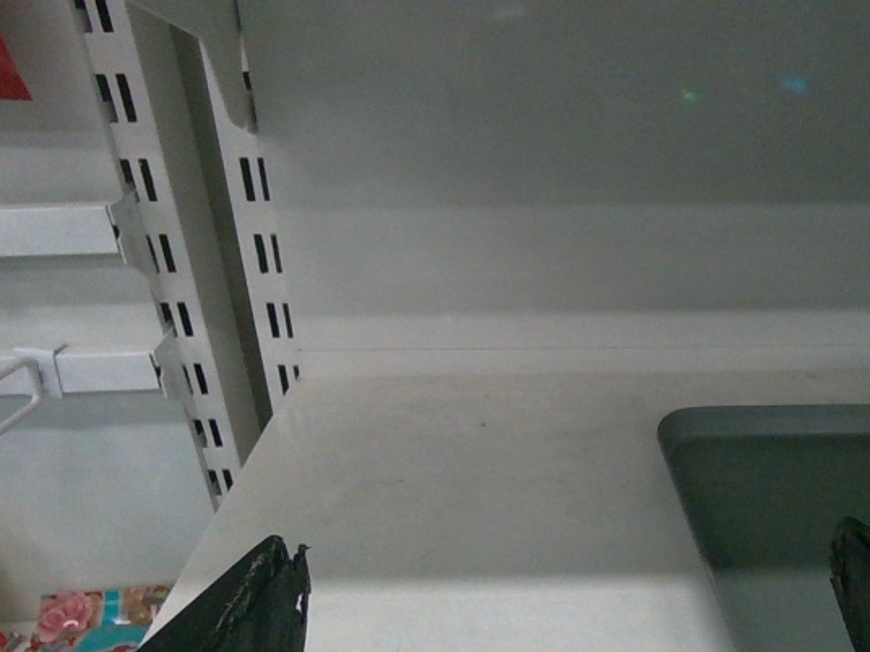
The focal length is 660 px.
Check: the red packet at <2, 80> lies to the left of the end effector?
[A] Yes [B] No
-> [A] Yes
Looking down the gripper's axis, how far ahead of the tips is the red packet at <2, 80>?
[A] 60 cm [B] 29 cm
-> [B] 29 cm
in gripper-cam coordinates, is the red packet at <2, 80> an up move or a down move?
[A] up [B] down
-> [A] up
